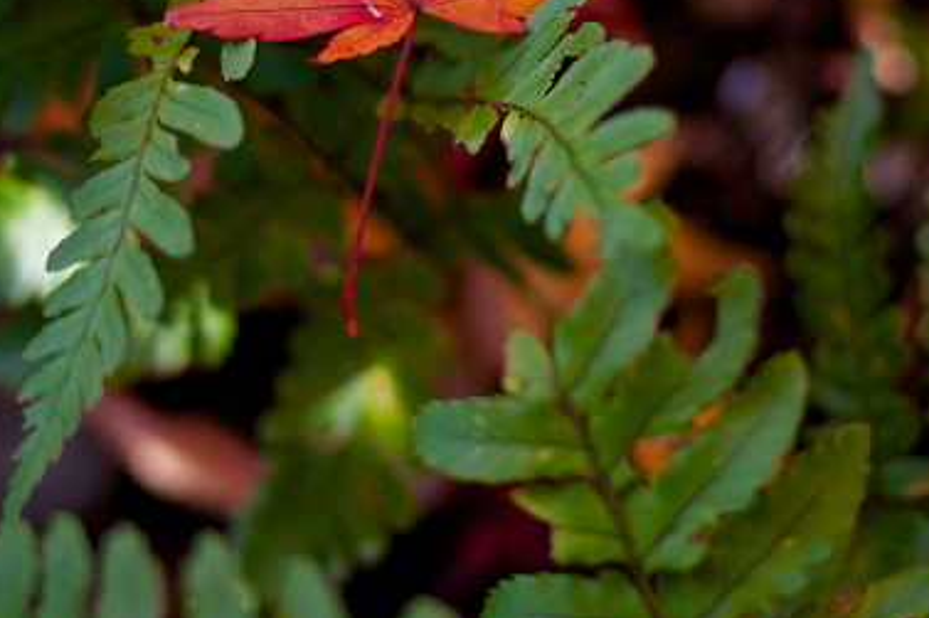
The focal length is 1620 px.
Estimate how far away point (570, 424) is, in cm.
16.9
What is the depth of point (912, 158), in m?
0.303
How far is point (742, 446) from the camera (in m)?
0.172
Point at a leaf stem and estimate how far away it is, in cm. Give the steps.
Location: (370, 183)
Edges: (343, 326), (415, 20)
Apparent span = sqrt((415 - 343)**2 + (326 - 20)**2) = 314 px
Physical span ~ 3.2 cm
Distance = focal length * physical span / apparent span = 1620 * 3.2 / 314 = 16.5 cm
